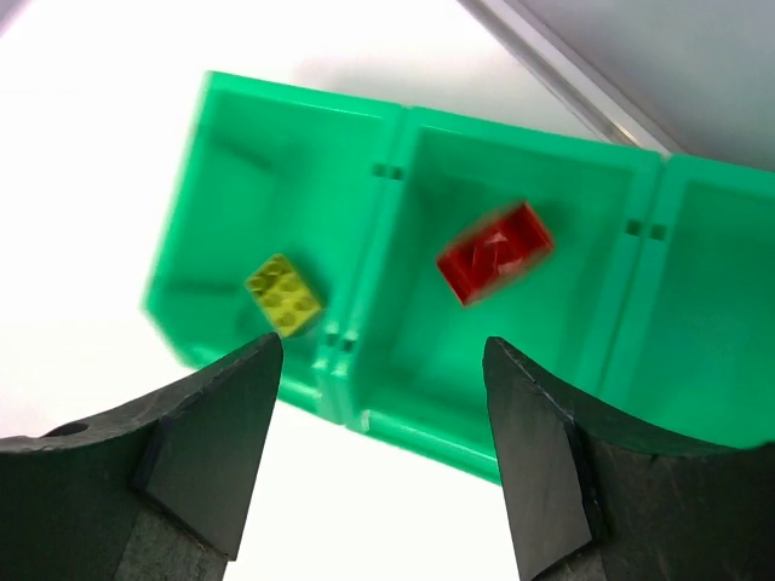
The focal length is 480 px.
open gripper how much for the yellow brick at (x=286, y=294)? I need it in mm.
I'd estimate 35 millimeters.
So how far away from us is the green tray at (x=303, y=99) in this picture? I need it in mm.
It's 248 millimeters away.
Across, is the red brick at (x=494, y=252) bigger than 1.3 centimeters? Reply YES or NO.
YES
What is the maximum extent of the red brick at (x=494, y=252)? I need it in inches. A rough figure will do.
around 2 inches
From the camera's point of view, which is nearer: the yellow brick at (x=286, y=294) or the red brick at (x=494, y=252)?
The red brick is closer to the camera.
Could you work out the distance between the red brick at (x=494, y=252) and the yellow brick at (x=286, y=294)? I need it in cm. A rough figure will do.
approx 14 centimeters
